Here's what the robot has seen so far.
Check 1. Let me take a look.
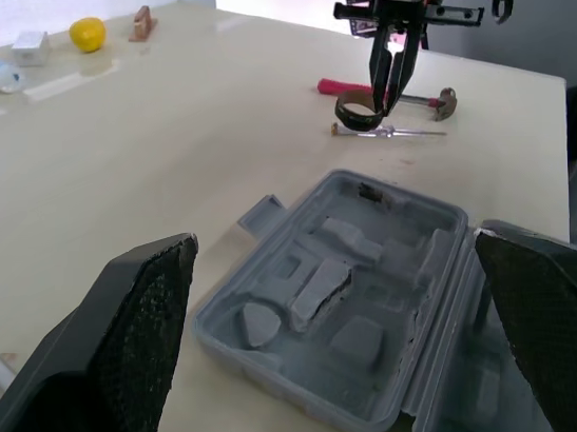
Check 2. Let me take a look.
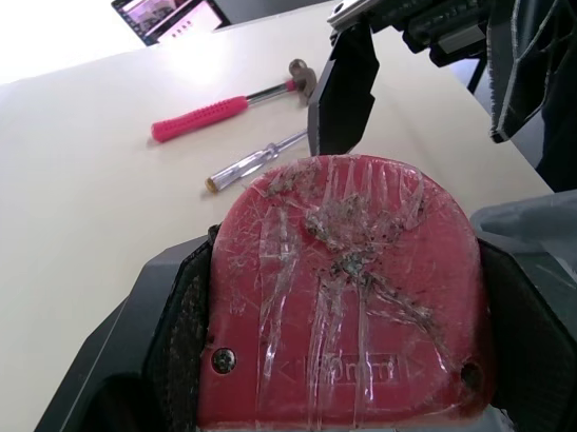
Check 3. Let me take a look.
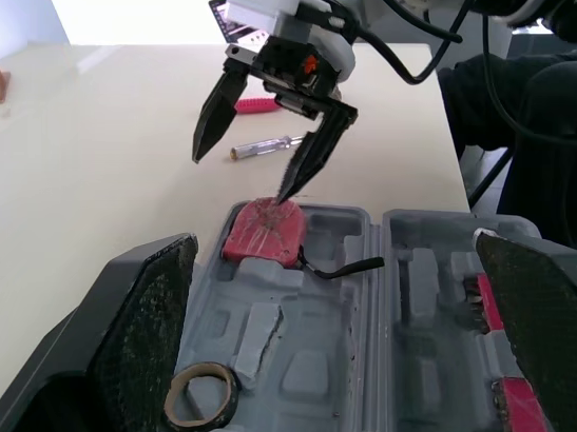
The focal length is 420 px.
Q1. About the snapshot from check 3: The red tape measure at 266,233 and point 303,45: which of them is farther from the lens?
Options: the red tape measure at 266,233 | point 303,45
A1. the red tape measure at 266,233

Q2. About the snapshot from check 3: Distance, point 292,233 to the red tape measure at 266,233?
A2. 2.1 centimetres

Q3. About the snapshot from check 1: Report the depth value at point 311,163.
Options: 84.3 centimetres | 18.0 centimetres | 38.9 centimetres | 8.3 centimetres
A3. 38.9 centimetres

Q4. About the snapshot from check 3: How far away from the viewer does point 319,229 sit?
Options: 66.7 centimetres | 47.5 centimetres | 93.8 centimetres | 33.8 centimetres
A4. 33.8 centimetres

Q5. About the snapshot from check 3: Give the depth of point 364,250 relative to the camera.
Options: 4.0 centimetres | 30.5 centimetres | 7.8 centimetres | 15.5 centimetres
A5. 30.5 centimetres

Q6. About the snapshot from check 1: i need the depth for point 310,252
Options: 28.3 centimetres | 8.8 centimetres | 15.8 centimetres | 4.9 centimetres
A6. 28.3 centimetres

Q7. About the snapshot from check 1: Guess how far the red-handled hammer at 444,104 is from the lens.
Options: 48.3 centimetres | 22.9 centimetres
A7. 48.3 centimetres

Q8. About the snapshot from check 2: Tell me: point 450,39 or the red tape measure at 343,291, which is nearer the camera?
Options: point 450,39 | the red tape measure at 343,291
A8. the red tape measure at 343,291

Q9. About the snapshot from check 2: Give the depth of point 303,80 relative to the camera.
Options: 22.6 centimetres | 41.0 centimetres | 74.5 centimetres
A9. 41.0 centimetres

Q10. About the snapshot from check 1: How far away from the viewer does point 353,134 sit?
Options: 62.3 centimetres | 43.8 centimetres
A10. 43.8 centimetres

